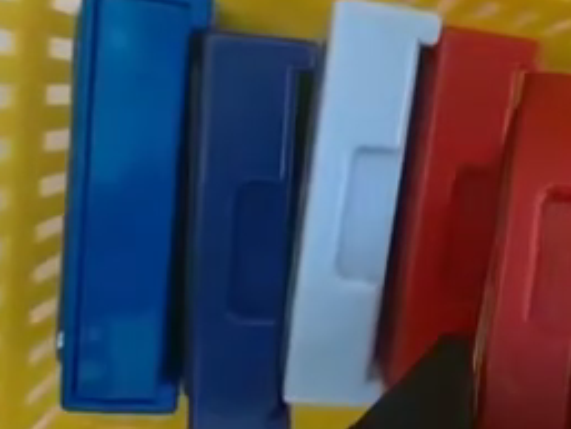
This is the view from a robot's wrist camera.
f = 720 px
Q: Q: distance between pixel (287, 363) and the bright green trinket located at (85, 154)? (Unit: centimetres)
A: Not in view
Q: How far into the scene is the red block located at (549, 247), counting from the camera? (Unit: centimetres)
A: Around 8.6 cm
